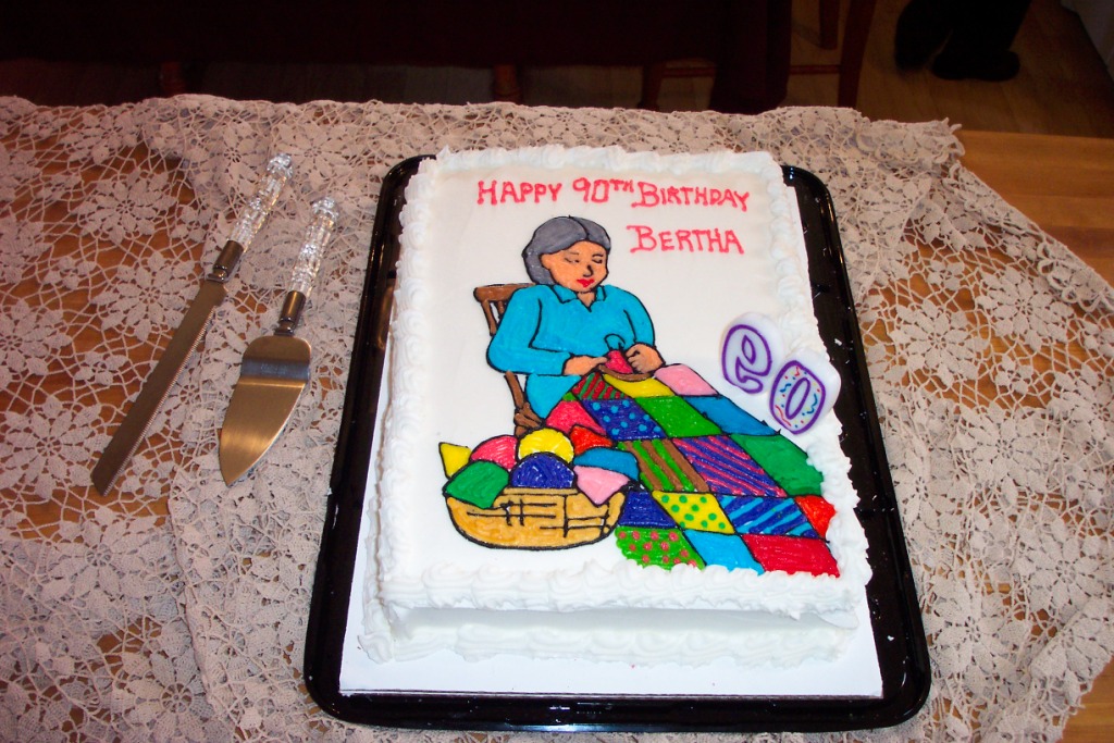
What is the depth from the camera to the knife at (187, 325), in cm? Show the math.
Edges: (289, 155), (97, 492)
True span parallel to the image plane ≈ 30.7 cm
Apparent span = √((289 - 97)² + (492 - 155)²) = 388 px
Focal length ≈ 1080 px
Distance from the camera = focal length · true span / apparent span = 1080 · 30.7 / 388 = 85.5 cm
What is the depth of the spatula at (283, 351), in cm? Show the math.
Edges: (337, 215), (219, 467)
True span parallel to the image plane ≈ 21.6 cm
Apparent span = √((337 - 219)² + (467 - 215)²) = 278 px
Distance from the camera = focal length · true span / apparent span = 1080 · 21.6 / 278 = 83.9 cm
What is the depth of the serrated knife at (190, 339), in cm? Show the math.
Edges: (288, 155), (97, 492)
True span parallel to the image plane ≈ 30.6 cm
Apparent span = √((288 - 97)² + (492 - 155)²) = 387 px
Distance from the camera = focal length · true span / apparent span = 1080 · 30.6 / 387 = 85.4 cm
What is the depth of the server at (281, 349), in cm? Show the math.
Edges: (337, 217), (219, 467)
True span parallel to the image plane ≈ 21.4 cm
Apparent span = √((337 - 219)² + (467 - 217)²) = 276 px
Distance from the camera = focal length · true span / apparent span = 1080 · 21.4 / 276 = 83.7 cm
